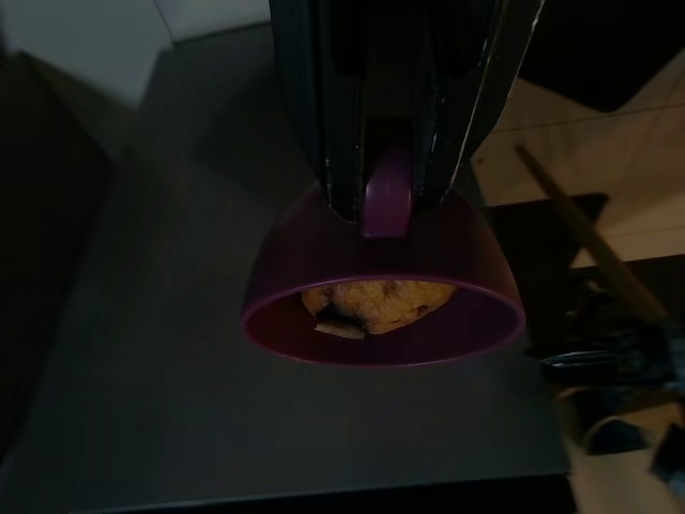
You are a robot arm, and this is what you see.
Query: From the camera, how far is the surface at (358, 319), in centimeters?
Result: 16.7
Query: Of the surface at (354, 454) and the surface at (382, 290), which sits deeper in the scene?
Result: surface at (354, 454)
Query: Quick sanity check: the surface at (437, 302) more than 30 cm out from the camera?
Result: No.
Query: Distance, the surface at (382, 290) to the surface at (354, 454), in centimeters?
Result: 29.3
